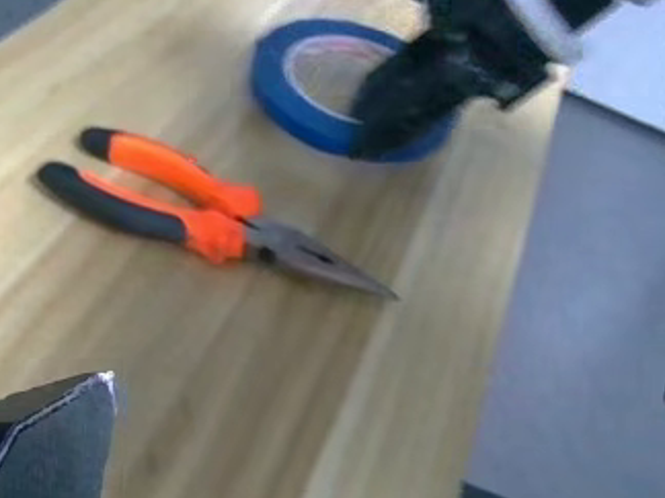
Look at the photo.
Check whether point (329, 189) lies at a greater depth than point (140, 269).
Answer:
yes
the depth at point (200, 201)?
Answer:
36.7cm from the camera.
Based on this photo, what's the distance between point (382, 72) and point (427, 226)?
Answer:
About 8.1cm, straight-line.
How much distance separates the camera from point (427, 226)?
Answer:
It's roughly 42.4cm from the lens.
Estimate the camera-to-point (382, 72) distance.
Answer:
About 41.4cm from the camera.
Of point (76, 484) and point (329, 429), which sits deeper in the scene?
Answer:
I'd go with point (329, 429).
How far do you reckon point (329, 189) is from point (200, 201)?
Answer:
About 8.0cm apart.
